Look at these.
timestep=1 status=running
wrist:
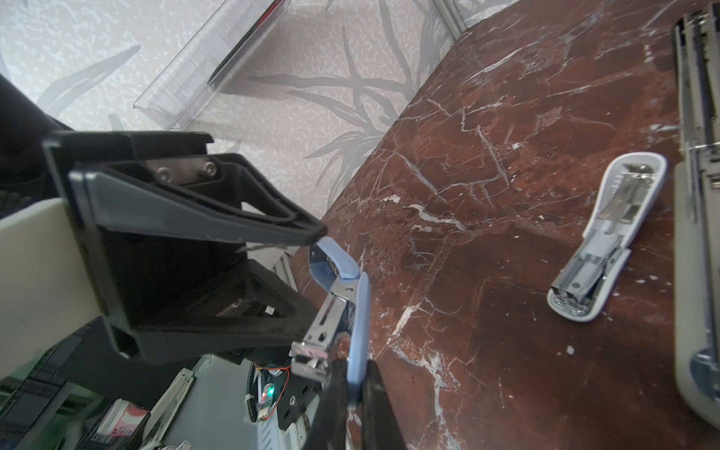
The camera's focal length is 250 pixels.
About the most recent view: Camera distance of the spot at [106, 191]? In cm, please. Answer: about 8.8 cm
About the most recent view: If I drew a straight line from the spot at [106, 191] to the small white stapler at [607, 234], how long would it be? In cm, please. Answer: about 27.5 cm
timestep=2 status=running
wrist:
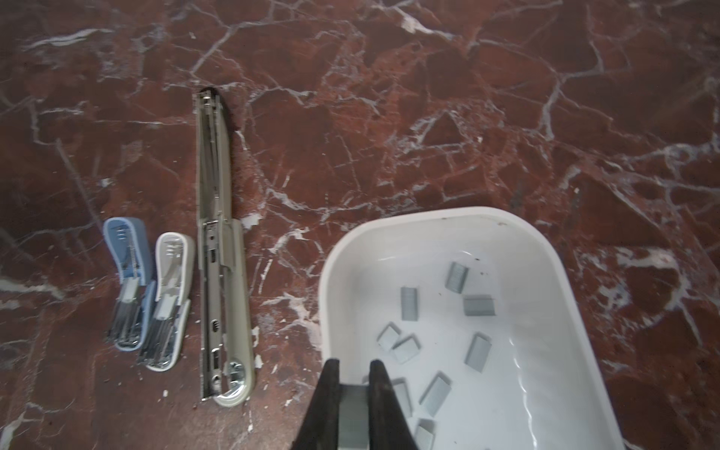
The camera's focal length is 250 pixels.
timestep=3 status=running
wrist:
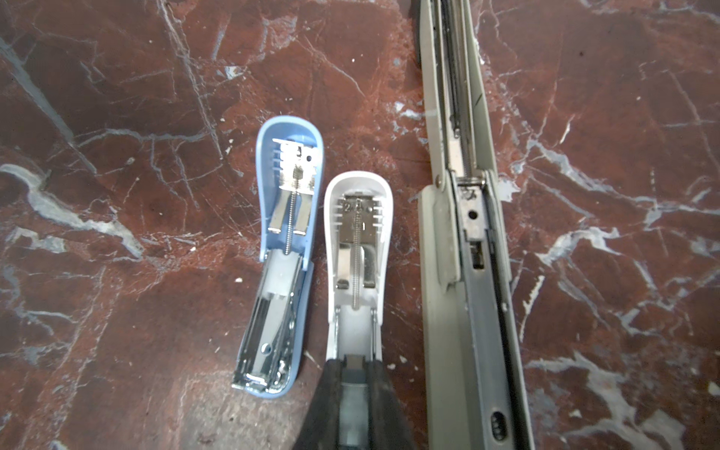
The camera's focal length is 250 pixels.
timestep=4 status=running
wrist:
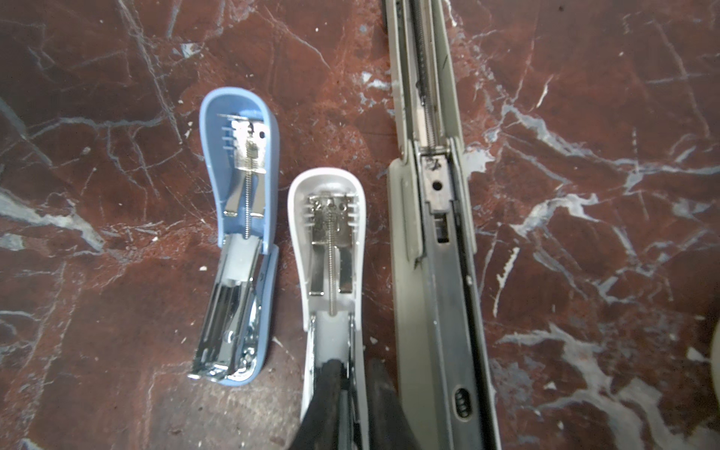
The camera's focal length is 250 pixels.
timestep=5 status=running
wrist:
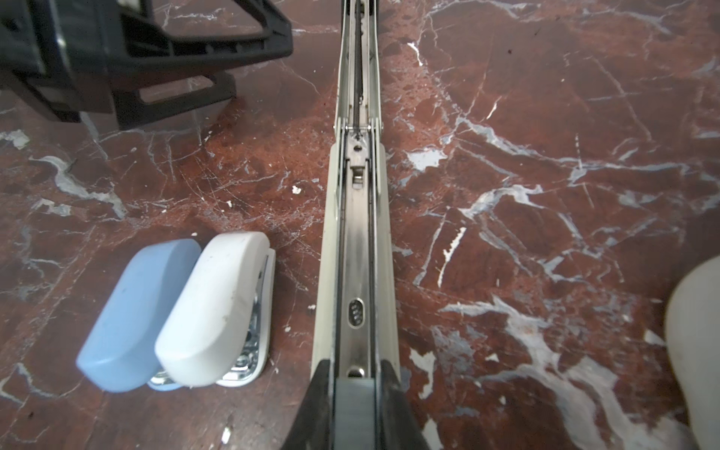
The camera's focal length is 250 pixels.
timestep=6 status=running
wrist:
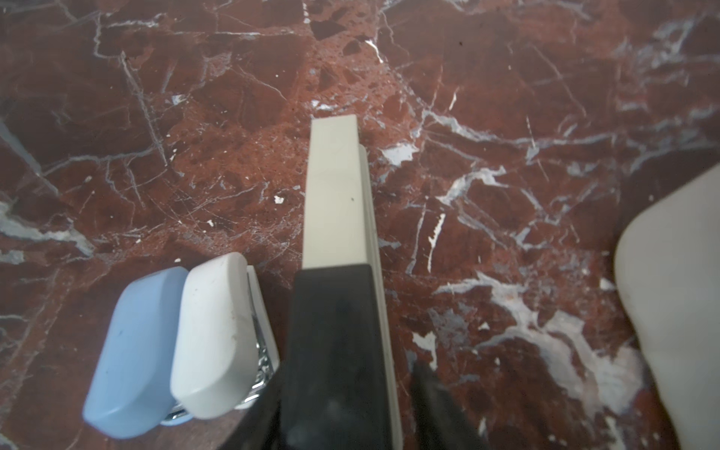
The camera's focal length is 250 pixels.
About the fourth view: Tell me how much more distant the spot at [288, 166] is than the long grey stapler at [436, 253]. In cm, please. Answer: about 4.0 cm
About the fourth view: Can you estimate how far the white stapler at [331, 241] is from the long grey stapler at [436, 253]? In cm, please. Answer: about 4.0 cm
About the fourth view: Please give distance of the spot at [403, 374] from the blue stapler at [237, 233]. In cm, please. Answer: about 9.0 cm
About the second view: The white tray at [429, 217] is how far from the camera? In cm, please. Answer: about 18.2 cm
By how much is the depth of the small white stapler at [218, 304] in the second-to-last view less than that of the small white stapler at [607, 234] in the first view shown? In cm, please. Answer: 8.0 cm
